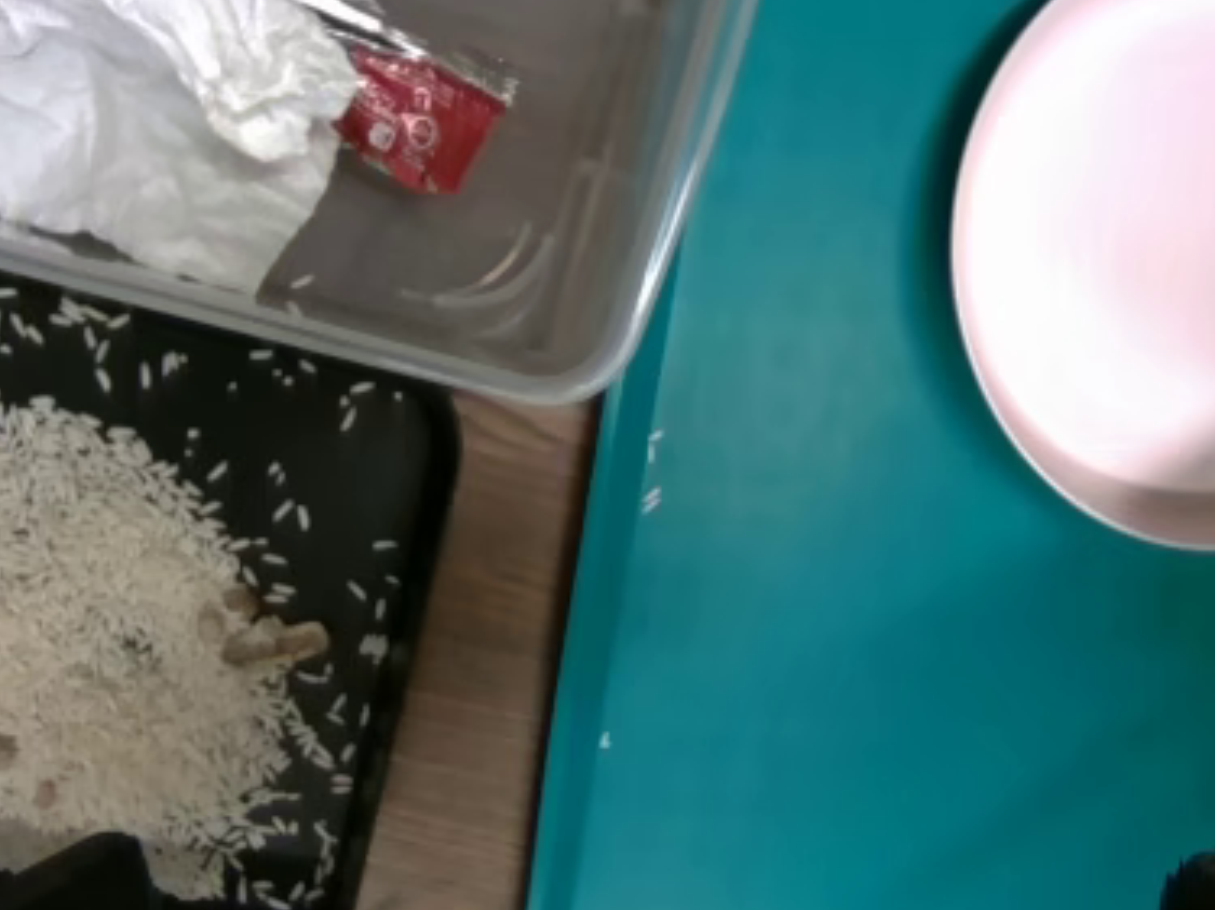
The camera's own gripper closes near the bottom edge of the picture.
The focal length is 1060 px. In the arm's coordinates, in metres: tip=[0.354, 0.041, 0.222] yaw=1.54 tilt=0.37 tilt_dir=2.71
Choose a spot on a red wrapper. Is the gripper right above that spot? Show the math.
Red wrapper: at (419, 114)
Spot straight below the gripper: (546, 548)
Offset right in the picture: about -0.034 m
Offset up in the picture: about 0.115 m
Picture right, in the arm's axes = (cos(yaw), sin(yaw)) = (cos(1.54), sin(1.54)) = (0.031, 1.000)
Picture up, in the arm's axes = (-sin(yaw), cos(yaw)) = (-1.000, 0.031)
Move = offset right * picture right + offset up * picture up = -0.034 * (0.031, 1.000) + 0.115 * (-1.000, 0.031) = (-0.116, -0.030) m
New position = tip + move = (0.354, 0.041) + (-0.116, -0.030) = (0.238, 0.011) m
Distance to move = sqrt((-0.116)^2 + (-0.030)^2) = 0.120 m
Lined up (within 0.02 m)? 0.120 >= 0.02, so no
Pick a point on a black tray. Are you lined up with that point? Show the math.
Black tray: at (370, 743)
Spot straight below the gripper: (546, 548)
Offset right in the picture: about -0.053 m
Offset up in the picture: about -0.059 m
Picture right, in the arm's axes = (cos(yaw), sin(yaw)) = (cos(1.54), sin(1.54)) = (0.031, 1.000)
Picture up, in the arm's axes = (-sin(yaw), cos(yaw)) = (-1.000, 0.031)
Move = offset right * picture right + offset up * picture up = -0.053 * (0.031, 1.000) + (-0.059) * (-1.000, 0.031) = (0.057, -0.055) m
New position = tip + move = (0.354, 0.041) + (0.057, -0.055) = (0.411, -0.014) m
Distance to move = sqrt(0.057^2 + (-0.055)^2) = 0.079 m
Lined up (within 0.02 m)? 0.079 >= 0.02, so no
